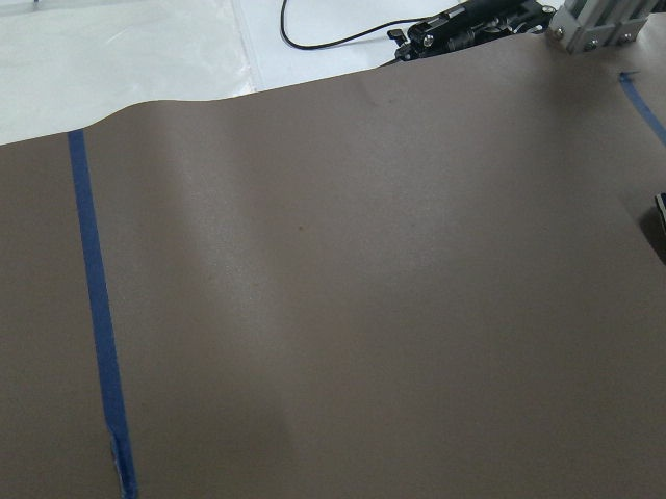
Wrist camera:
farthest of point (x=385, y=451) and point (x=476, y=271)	Point (x=476, y=271).
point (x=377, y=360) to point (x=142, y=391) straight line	4.9 in.
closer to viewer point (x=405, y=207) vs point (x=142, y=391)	Point (x=142, y=391).
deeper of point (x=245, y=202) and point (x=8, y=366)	Point (x=245, y=202).
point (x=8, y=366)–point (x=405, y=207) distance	9.5 in.
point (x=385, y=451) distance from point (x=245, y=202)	6.6 in.
